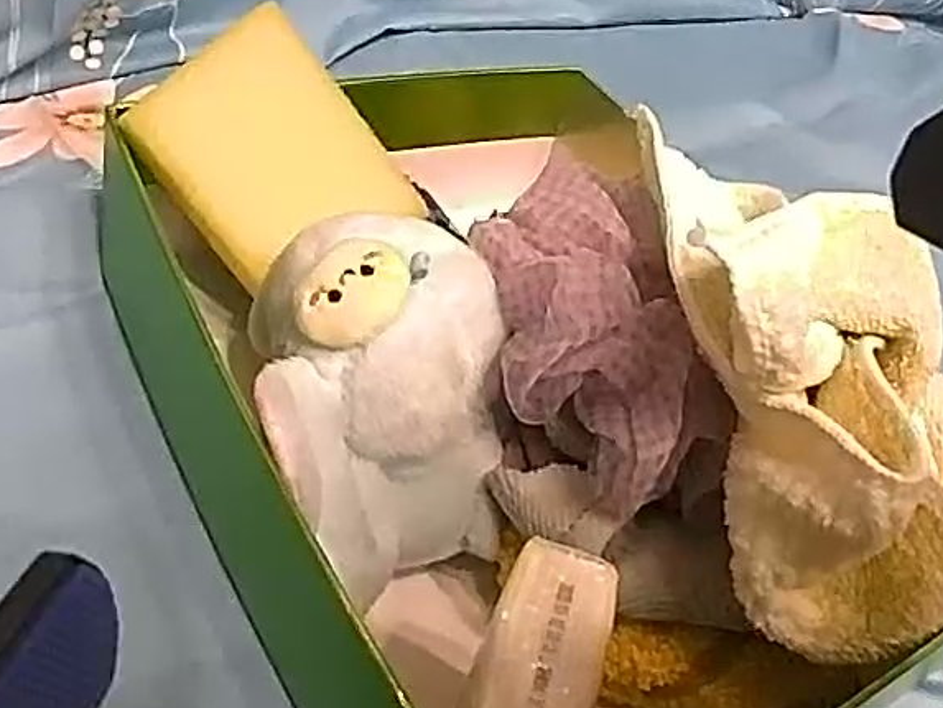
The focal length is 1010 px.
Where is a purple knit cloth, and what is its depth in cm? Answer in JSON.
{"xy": [593, 333], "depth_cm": 25.1}
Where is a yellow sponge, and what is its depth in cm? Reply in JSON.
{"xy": [264, 145], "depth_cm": 30.4}
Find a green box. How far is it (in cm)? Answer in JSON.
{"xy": [282, 516], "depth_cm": 21.7}
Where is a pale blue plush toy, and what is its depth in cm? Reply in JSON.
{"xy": [379, 367], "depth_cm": 24.5}
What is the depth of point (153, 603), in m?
0.26
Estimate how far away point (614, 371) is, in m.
0.25
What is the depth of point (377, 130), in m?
0.38
